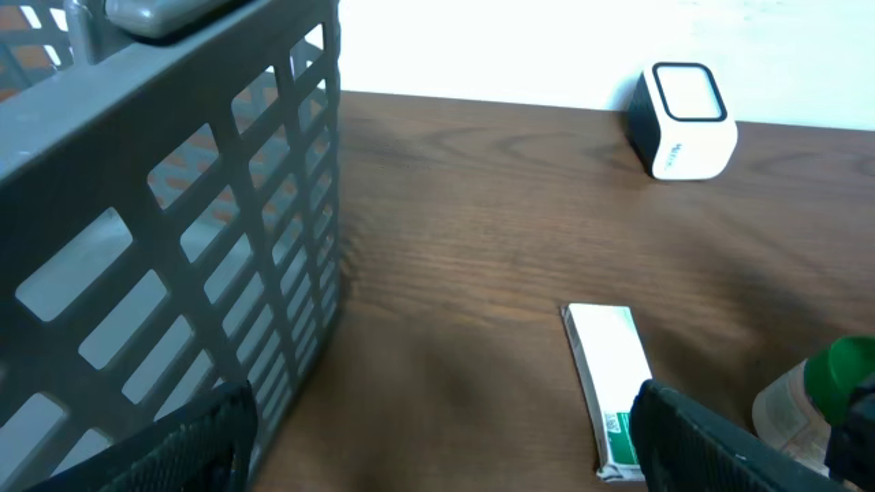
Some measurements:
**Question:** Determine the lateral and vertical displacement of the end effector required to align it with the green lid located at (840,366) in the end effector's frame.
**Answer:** Right 233 mm / down 103 mm

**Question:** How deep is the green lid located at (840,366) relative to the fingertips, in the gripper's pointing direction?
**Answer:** 129 mm

